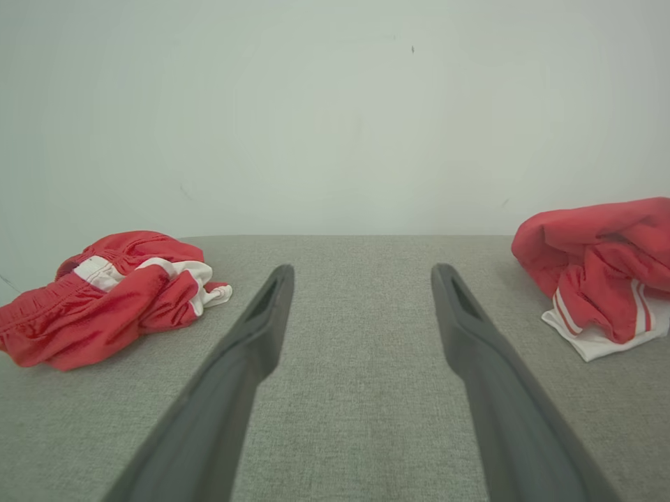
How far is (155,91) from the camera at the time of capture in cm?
56.5

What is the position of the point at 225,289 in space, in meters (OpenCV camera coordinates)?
(-0.105, 0.038, 0.331)

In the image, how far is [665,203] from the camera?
8.66 inches

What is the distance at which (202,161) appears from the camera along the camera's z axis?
0.604m

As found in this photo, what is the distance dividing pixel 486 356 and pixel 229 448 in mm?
57

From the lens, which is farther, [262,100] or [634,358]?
[262,100]

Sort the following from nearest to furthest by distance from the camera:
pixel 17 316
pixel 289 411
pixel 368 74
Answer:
pixel 289 411
pixel 17 316
pixel 368 74

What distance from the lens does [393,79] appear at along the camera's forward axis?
531 millimetres

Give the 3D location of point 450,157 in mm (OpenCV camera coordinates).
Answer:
(197, -161, 569)

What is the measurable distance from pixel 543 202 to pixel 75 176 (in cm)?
85.0

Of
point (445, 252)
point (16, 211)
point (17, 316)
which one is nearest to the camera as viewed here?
point (17, 316)

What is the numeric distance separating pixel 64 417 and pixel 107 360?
0.051 meters

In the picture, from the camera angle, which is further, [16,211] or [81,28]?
[16,211]

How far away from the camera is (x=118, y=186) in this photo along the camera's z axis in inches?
24.90

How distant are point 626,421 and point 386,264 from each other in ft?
0.806

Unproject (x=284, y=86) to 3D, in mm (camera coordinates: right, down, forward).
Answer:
(-80, -262, 548)

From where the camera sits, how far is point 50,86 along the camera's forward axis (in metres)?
0.572

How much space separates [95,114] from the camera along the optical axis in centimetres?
58.6

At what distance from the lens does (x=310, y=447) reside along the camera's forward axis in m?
0.197

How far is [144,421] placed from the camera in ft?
0.725

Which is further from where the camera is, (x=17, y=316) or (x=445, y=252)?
(x=445, y=252)

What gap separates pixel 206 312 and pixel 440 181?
1.457ft

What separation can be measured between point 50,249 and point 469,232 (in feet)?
2.722
